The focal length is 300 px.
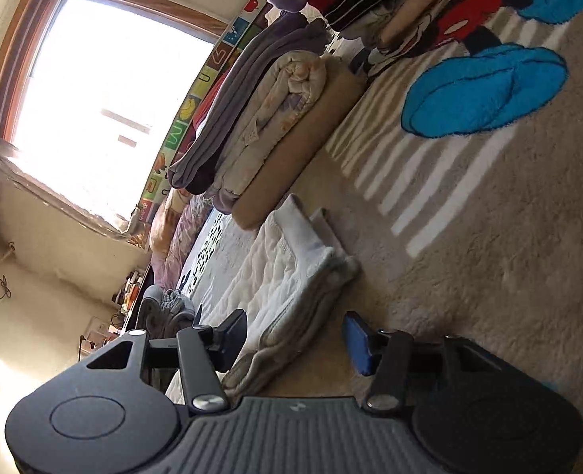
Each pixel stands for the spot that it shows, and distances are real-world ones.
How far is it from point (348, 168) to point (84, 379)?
0.218 m

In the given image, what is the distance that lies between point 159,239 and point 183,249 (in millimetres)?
207

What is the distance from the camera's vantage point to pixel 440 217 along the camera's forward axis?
0.404 ft

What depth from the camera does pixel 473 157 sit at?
0.115m

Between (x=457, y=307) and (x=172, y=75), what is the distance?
187.1 centimetres

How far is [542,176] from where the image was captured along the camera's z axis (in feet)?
0.256

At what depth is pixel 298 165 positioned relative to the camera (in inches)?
13.24

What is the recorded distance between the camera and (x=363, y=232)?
177mm

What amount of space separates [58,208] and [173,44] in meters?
1.251

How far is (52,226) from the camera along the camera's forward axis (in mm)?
1677

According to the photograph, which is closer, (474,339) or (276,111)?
(474,339)

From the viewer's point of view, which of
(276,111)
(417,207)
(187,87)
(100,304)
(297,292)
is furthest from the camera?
(100,304)

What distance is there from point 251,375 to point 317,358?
48 millimetres

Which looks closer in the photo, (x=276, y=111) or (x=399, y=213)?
(x=399, y=213)

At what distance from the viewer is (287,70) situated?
0.280 m

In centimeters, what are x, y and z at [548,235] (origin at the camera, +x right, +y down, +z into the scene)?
(8.5, -0.1, 7.1)

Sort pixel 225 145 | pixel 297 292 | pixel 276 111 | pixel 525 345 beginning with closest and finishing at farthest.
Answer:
pixel 525 345 → pixel 297 292 → pixel 276 111 → pixel 225 145

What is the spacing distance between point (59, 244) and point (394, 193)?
244.4 centimetres

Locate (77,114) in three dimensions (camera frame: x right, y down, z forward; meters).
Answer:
(-1.393, -0.810, 1.435)

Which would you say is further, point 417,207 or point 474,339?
point 417,207

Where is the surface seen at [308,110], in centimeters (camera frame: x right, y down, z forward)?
(1.8, -14.0, 30.8)

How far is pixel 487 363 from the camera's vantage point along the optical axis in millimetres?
66

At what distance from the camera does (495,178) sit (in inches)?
3.94
